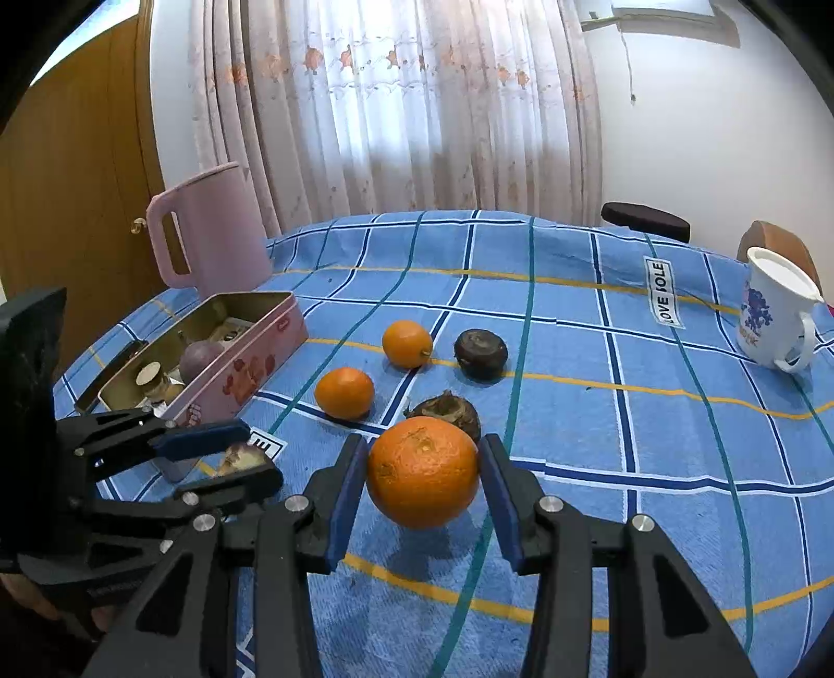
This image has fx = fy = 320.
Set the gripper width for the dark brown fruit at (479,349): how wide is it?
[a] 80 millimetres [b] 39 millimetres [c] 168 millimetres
b
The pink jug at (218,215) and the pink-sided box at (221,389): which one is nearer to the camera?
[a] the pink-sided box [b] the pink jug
a
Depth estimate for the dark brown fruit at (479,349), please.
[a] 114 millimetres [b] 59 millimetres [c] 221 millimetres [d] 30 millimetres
c
